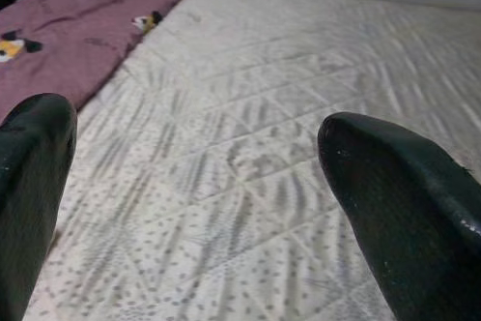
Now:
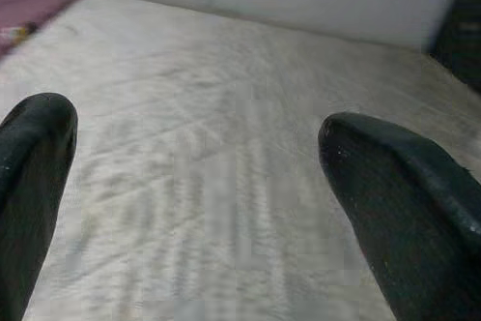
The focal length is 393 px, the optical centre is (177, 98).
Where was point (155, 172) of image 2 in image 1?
[299, 154]
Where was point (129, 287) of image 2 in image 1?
[292, 263]
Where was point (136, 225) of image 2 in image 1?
[288, 206]
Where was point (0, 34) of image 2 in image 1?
[133, 23]
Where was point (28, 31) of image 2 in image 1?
[154, 20]
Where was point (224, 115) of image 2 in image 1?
[360, 99]
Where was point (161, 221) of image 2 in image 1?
[313, 203]
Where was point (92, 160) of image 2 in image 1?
[234, 142]
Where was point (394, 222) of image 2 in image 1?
on the gripper
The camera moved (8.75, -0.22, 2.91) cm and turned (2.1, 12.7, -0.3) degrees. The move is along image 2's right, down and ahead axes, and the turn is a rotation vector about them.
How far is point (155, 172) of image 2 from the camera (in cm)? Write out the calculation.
In image 1: (299, 154)
Lens distortion: small
Without the rotation = (299, 154) rotated by (-2.1, -12.7, 0.3) degrees = (208, 167)
Disparity in x = 208 − 155 = 53 px
Pixels from centre = 208 − 177 = 31 px
Depth = (focal length × move right − pixels from centre × move ahead) ÷ disparity = (393 × 8.75 − 31 × 2.91) ÷ 53 = (3438.75 − 90.21) ÷ 53 = 3348.54 ÷ 53 = 63.2 cm
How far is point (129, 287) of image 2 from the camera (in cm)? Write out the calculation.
In image 1: (292, 263)
Lens distortion: small
Without the rotation = (292, 263) rotated by (-2.1, -12.7, 0.3) degrees = (202, 274)
Disparity in x = 202 − 129 = 73 px
Pixels from centre = 202 − 177 = 25 px
Depth = (focal length × move right − pixels from centre × move ahead) ÷ disparity = (393 × 8.75 − 25 × 2.91) ÷ 73 = (3438.75 − 72.75) ÷ 73 = 3366 ÷ 73 = 46.1 cm
